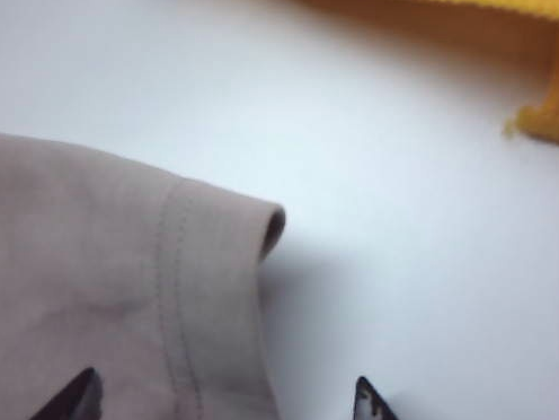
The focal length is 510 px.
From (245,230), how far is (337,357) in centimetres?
3.7

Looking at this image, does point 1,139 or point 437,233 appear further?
point 1,139

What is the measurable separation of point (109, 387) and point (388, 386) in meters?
0.07

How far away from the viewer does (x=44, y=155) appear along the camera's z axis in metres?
0.15

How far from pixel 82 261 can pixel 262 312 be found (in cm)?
5.1

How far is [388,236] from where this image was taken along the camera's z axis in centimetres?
12.2

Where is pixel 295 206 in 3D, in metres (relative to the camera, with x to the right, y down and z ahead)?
(0.004, -0.001, 0.132)

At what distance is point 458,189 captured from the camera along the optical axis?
11.9 cm

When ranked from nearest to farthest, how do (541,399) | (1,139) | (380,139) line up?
(541,399) → (380,139) → (1,139)

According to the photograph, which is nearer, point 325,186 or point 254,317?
point 254,317

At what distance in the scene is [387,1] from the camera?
13.9 cm

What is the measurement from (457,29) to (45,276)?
0.13 m

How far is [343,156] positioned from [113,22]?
0.10 meters

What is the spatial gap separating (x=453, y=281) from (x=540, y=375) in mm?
24

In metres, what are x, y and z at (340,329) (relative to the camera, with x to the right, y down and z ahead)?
(0.014, 0.027, 0.120)

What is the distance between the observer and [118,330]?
13.1 cm

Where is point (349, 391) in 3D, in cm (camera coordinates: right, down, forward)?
(1.6, 4.0, 11.6)

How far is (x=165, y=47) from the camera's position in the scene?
16.2 centimetres

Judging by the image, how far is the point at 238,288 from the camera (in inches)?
4.32

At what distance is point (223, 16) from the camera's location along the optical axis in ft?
0.52

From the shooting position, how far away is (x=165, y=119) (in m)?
0.15

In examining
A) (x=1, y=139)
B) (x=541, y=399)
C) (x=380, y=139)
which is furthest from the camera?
(x=1, y=139)

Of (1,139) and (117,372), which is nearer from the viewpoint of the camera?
(117,372)
